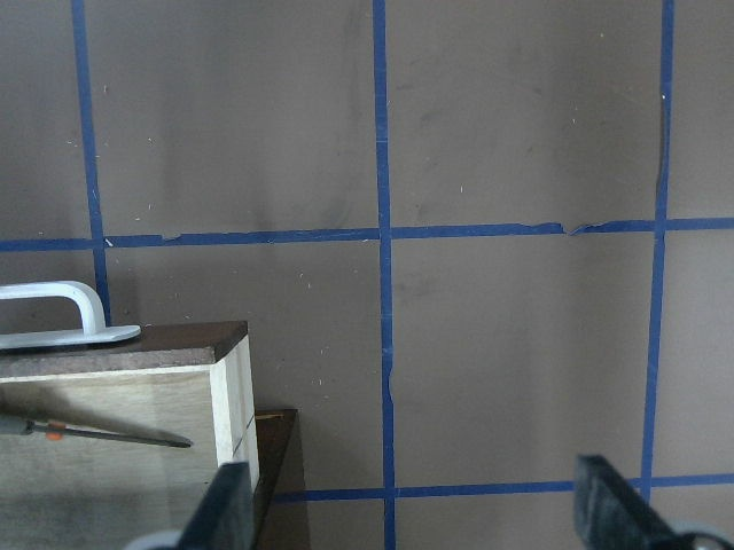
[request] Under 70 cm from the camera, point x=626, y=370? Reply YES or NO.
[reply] YES
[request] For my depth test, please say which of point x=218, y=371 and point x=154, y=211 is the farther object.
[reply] point x=154, y=211
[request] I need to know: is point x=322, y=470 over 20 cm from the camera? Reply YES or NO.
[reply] YES
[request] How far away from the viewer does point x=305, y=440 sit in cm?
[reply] 47.8 cm
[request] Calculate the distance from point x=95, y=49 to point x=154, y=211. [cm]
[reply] 13.6 cm
